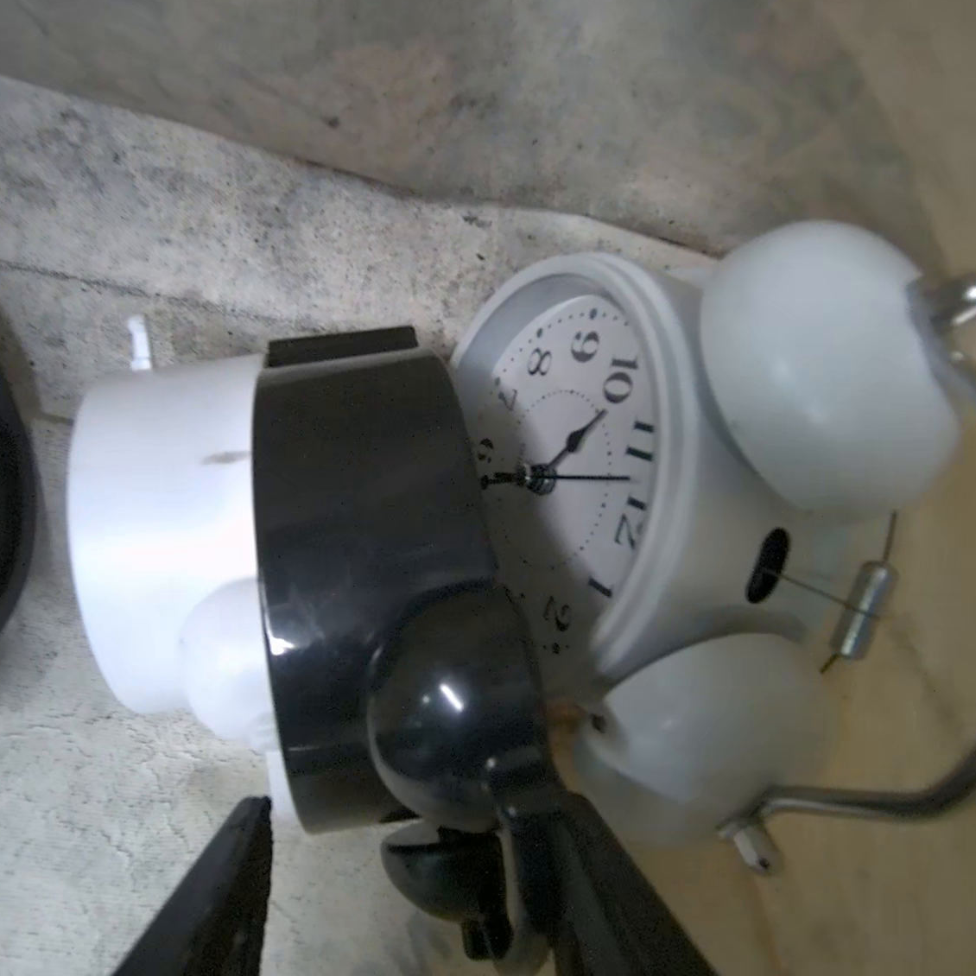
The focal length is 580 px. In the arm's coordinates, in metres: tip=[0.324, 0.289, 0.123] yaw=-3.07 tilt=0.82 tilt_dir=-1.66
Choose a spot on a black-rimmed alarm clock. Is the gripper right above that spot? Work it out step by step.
Black-rimmed alarm clock: at (352, 568)
Where the gripper would land: (417, 815)
Error right in the picture ≈ -0.012 m
Error up in the picture ≈ 0.037 m
Picture right, in the arm's axes = (cos(yaw), sin(yaw)) = (cos(-3.07), sin(-3.07)) = (-0.997, -0.072)
Picture up, in the arm's axes = (-sin(yaw), cos(yaw)) = (0.072, -0.997)
Move = error right × picture right + error up × picture up = -0.012 × (-0.997, -0.072) + 0.037 × (0.072, -0.997) = (0.015, -0.036) m
Target = tip + move = (0.324, 0.289) + (0.015, -0.036) = (0.339, 0.253) m
Length of the move = √(0.015² + (-0.036)²) = 0.039 m
Lined up (within 0.02 m)? 0.039 ≥ 0.02, so no
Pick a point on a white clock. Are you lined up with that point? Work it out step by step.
White clock: at (638, 494)
Where the gripper would land: (417, 815)
Error right in the picture ≈ 0.043 m
Error up in the picture ≈ 0.053 m
Picture right, in the arm's axes = (cos(yaw), sin(yaw)) = (cos(-3.07), sin(-3.07)) = (-0.997, -0.072)
Picture up, in the arm's axes = (-sin(yaw), cos(yaw)) = (0.072, -0.997)
Move = error right × picture right + error up × picture up = 0.043 × (-0.997, -0.072) + 0.053 × (0.072, -0.997) = (-0.039, -0.056) m
Target = tip + move = (0.324, 0.289) + (-0.039, -0.056) = (0.285, 0.233) m
Length of the move = √((-0.039)² + (-0.056)²) = 0.068 m
Lined up (within 0.02 m)? 0.068 ≥ 0.02, so no
